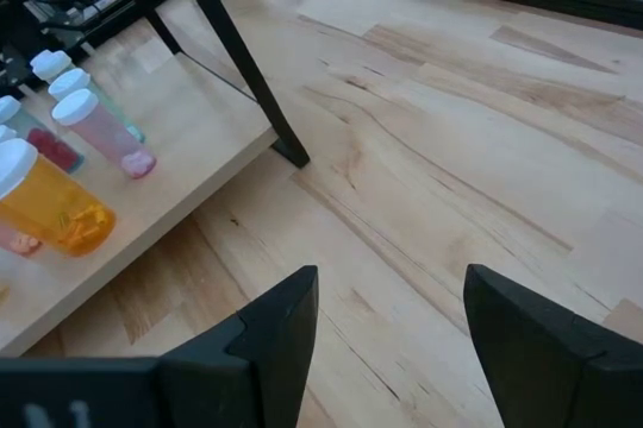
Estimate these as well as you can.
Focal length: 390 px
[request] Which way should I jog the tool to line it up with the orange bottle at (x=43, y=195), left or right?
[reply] Left
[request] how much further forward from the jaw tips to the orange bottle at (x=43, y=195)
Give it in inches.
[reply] Approximately 4in
